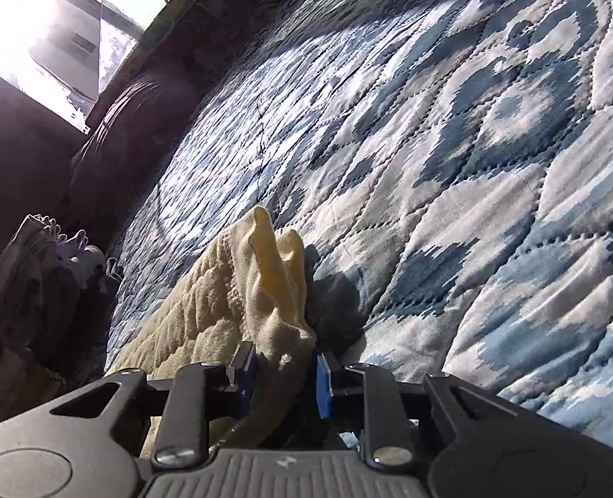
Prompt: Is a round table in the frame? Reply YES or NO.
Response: NO

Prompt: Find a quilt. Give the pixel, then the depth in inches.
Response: (511, 165), 5 inches

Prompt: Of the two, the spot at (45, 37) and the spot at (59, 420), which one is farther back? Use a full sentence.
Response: Looking at the spot at (45, 37) and the spot at (59, 420), the one further back is the spot at (45, 37).

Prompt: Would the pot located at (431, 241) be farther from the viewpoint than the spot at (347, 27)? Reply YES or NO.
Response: I can't tell, because I don't see any pot.

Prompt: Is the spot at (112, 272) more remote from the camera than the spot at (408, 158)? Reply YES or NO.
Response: YES

